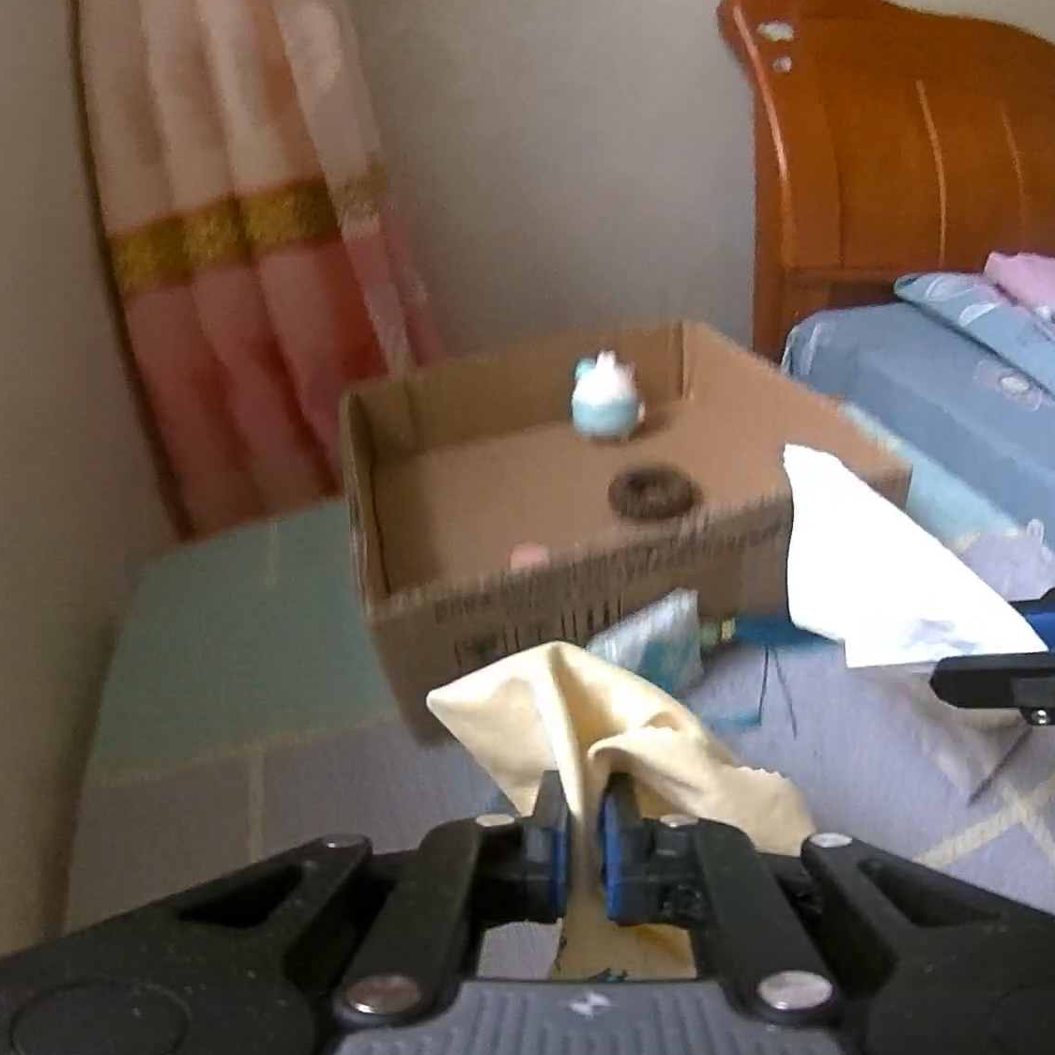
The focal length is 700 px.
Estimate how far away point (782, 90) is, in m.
0.839
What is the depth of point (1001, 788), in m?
0.253
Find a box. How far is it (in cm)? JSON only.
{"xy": [598, 556], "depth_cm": 26.4}
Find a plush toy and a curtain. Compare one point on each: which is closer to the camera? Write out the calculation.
Plush toy: pixel (607, 403), depth ~ 43.4 cm
Curtain: pixel (260, 274), depth ~ 55.5 cm
Compare the depths: 43.4 < 55.5
Closer to the camera: plush toy
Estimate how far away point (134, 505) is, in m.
0.515
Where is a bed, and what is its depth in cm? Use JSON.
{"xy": [879, 772], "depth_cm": 26.8}
